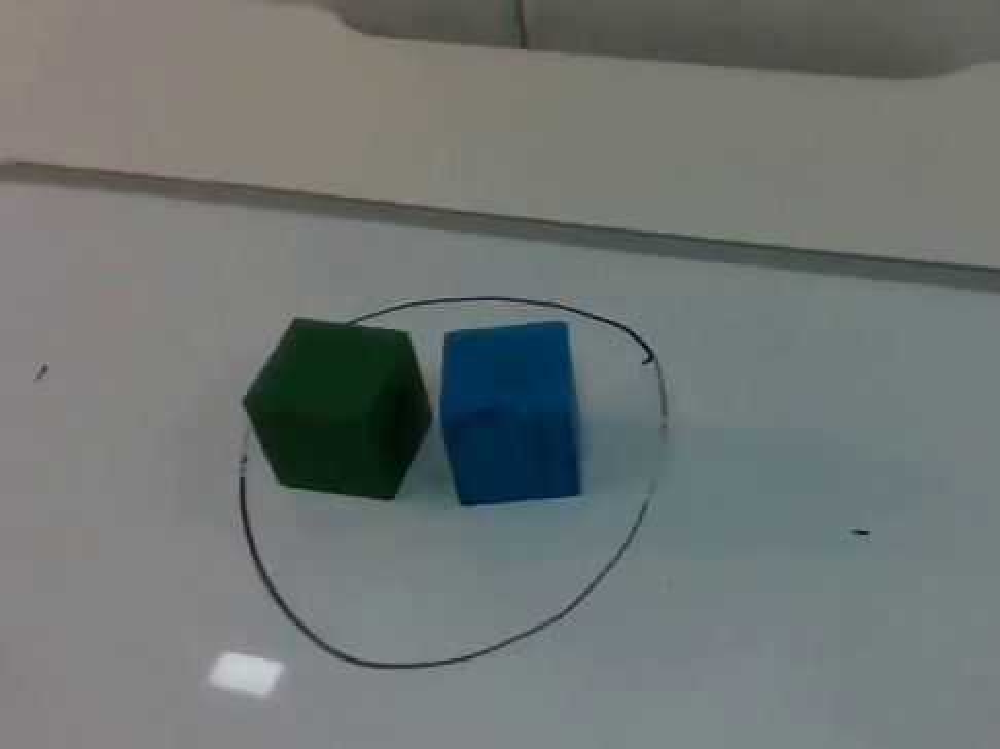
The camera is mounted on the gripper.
Question: If the green cube at (336, 406) slid sideways at a constant speed, which way, left or right, would get it out of the photo later?
Answer: Right

Question: If the green cube at (336, 406) should be pushed away from the blue cube at (509, 385), do the fingers go on its left or right side in the camera image?
Answer: Right

